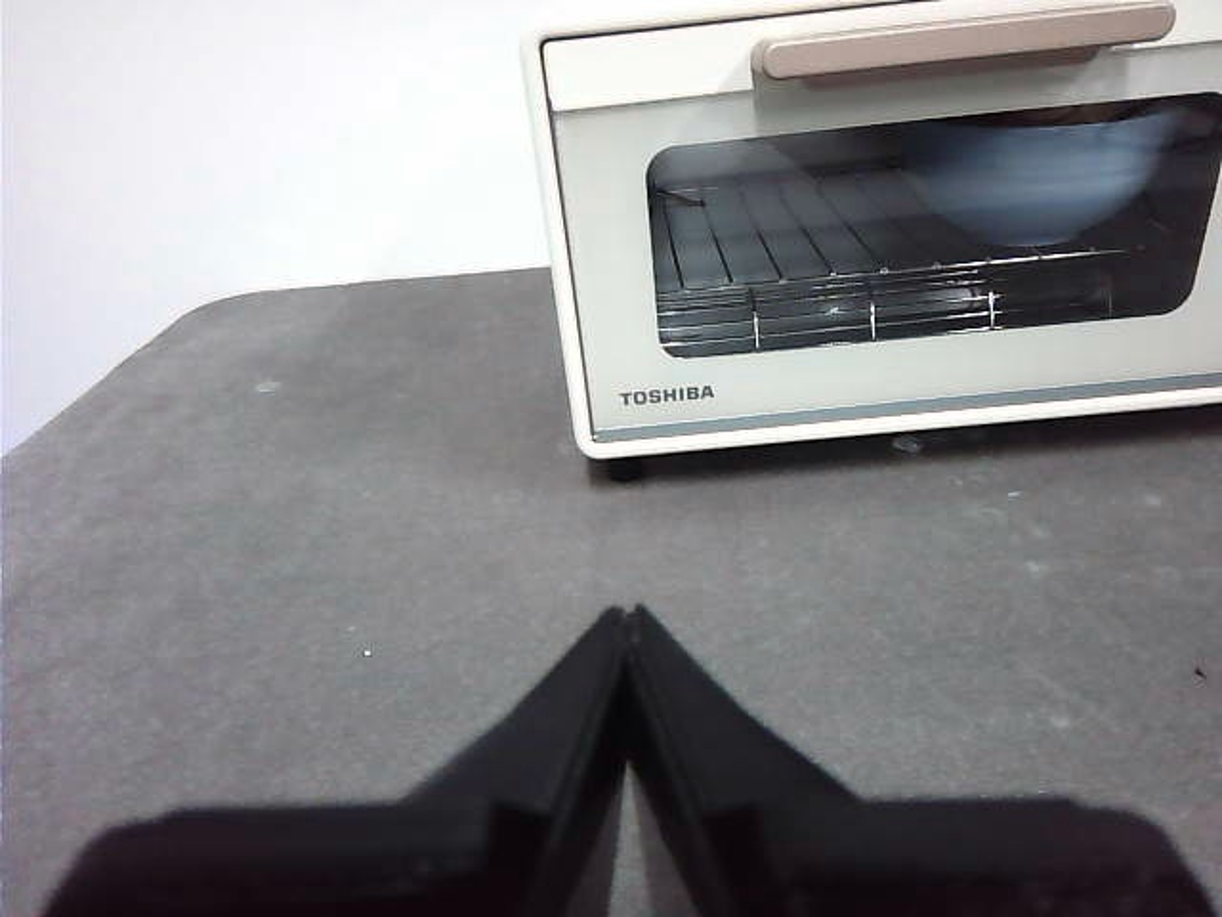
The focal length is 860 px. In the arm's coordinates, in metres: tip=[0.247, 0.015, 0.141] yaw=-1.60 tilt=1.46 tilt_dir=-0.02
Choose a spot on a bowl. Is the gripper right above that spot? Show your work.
Bowl: at (1049, 172)
Going straight down, the gripper lands: below the picture
Gap right in the picture ~ 0.166 m
Gap up in the picture ~ 0.253 m
Picture right, in the arm's axes = (cos(yaw), sin(yaw)) = (cos(-1.60), sin(-1.60)) = (-0.029, -1.000)
Picture up, in the arm's axes = (-sin(yaw), cos(yaw)) = (1.000, -0.029)
Move = gap right * picture right + gap up * picture up = 0.166 * (-0.029, -1.000) + 0.253 * (1.000, -0.029) = (0.248, -0.173) m
Goal = tip + move = (0.247, 0.015) + (0.248, -0.173) = (0.495, -0.158) m
Length of the move = sqrt(0.248**2 + (-0.173)**2) = 0.302 m
Lined up (within 0.02 m)? 0.302 >= 0.02, so no
